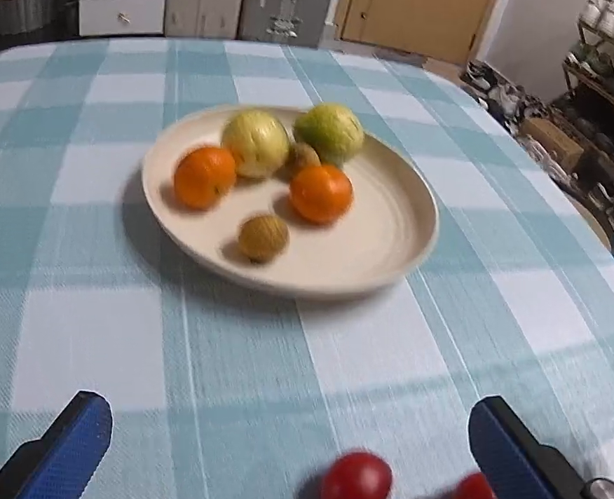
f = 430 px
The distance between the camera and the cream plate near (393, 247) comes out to 341 mm.
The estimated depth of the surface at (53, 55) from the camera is 520 mm.
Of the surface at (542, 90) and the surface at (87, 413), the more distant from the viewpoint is the surface at (542, 90).
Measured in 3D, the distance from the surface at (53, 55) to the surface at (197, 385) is 570 mm.
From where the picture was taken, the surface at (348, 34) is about 2790 mm away.
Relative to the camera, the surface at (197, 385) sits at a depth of 229 mm.
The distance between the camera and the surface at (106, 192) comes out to 328 mm.
